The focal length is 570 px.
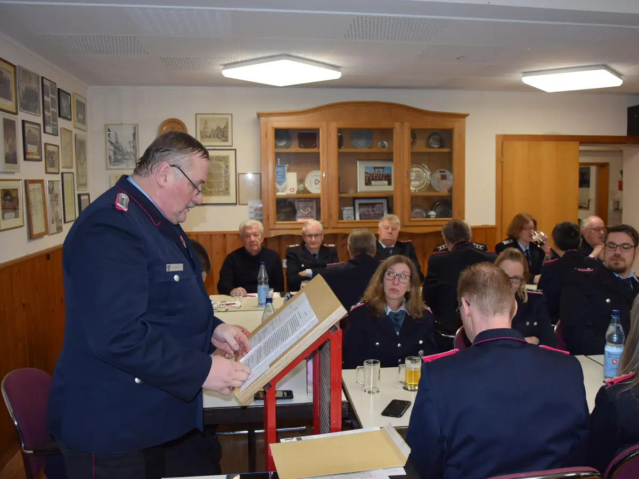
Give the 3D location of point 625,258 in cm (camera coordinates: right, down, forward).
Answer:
(181, 11, 325)

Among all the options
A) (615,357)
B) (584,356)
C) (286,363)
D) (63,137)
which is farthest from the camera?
(63,137)

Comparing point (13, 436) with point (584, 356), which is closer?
point (584, 356)

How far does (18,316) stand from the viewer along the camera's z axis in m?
3.95

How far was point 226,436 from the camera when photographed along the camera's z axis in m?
3.78

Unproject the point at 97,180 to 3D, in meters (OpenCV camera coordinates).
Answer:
(-2.32, -0.62, 6.08)

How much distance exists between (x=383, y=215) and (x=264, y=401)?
461 cm

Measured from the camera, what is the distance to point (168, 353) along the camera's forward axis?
5.11ft

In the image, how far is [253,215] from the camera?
633 centimetres

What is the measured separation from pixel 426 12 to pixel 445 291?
6.61 ft

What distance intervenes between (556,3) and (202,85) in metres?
3.83

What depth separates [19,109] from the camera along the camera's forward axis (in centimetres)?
407

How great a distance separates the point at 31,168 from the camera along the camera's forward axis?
4.27m

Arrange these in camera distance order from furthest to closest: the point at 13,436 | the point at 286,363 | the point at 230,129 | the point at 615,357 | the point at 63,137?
the point at 230,129 → the point at 63,137 → the point at 13,436 → the point at 615,357 → the point at 286,363

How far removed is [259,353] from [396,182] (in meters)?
4.66

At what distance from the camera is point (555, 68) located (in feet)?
16.9

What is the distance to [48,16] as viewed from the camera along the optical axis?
11.5ft

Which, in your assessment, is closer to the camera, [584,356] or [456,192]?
[584,356]

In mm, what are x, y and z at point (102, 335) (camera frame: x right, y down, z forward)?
(-560, 249, 1499)

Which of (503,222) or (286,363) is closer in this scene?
(286,363)

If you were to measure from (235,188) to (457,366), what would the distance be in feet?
16.3

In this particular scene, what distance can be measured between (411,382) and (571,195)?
204 inches

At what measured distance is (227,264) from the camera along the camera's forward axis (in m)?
5.10
